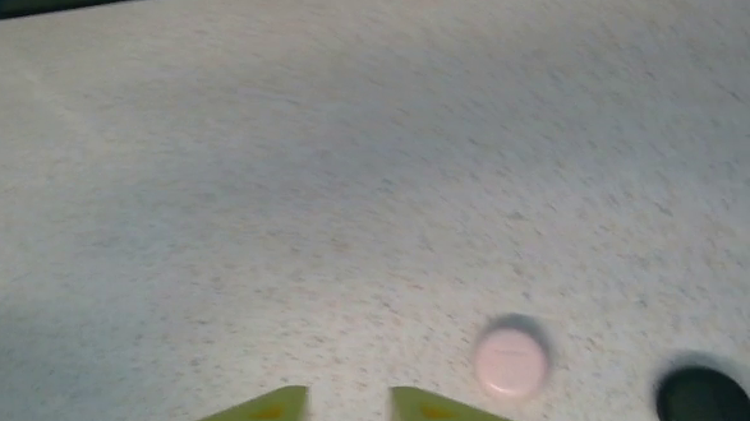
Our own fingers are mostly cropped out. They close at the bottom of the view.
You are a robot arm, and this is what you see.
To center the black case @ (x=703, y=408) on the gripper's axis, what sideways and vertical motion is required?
Right 208 millimeters / down 151 millimeters.
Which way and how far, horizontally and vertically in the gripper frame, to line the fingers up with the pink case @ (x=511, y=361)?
Right 111 millimeters / down 157 millimeters.
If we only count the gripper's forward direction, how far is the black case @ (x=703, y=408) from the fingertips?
144 millimeters.
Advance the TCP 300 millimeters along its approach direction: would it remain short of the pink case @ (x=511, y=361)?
Nope.
